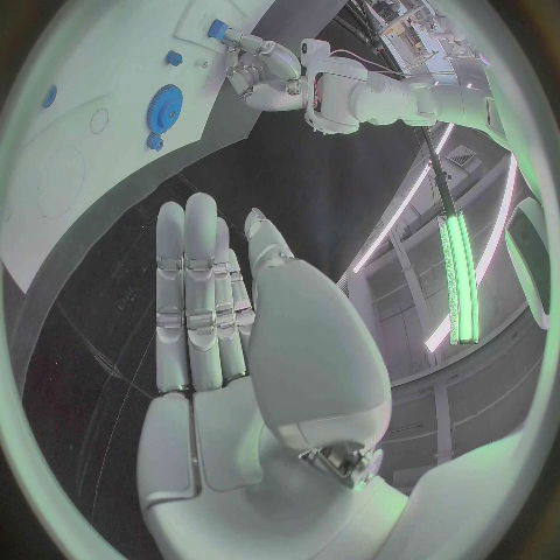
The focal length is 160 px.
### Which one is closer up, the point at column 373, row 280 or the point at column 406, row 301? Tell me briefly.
Pretty sure it's the point at column 406, row 301.

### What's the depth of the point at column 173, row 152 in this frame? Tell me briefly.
Approximately 9.1 inches.

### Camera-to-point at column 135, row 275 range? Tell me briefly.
It's about 20.9 inches away.

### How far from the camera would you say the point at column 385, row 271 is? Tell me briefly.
The point at column 385, row 271 sits about 99.9 inches away.

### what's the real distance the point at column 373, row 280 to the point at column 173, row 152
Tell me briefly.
I get 130.5 inches.

